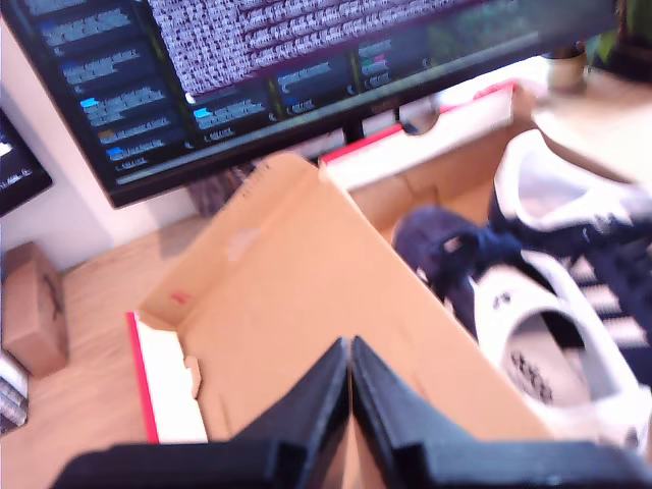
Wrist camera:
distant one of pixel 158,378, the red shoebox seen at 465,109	red shoebox seen at 465,109
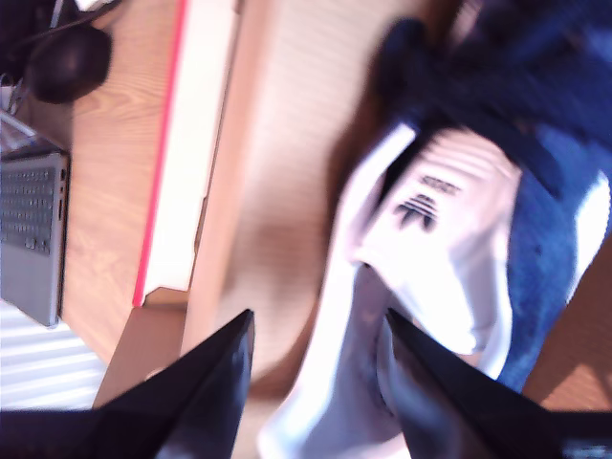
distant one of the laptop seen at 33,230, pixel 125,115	laptop seen at 33,230
